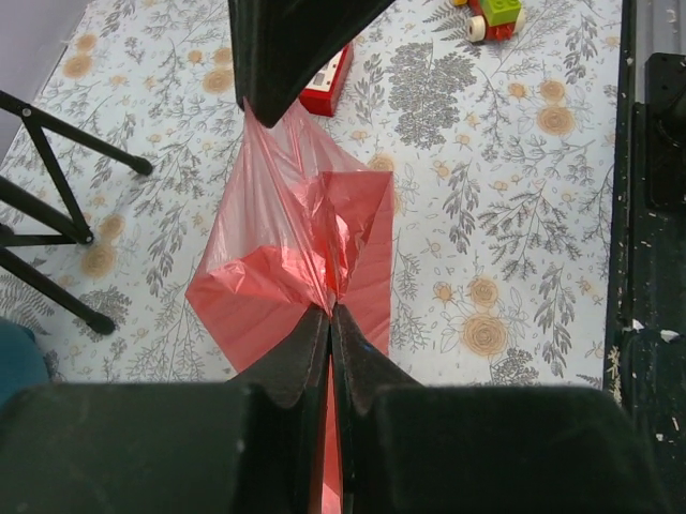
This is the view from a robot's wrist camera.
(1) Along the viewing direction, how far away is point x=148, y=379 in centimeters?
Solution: 41.1
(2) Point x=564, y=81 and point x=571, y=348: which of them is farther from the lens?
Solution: point x=564, y=81
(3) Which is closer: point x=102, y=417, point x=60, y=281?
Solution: point x=102, y=417
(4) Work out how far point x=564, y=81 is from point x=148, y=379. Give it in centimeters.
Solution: 56.0
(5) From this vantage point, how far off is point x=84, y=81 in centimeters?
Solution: 54.7
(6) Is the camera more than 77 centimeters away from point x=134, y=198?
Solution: no
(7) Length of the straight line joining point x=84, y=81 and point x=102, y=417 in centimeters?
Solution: 65.1
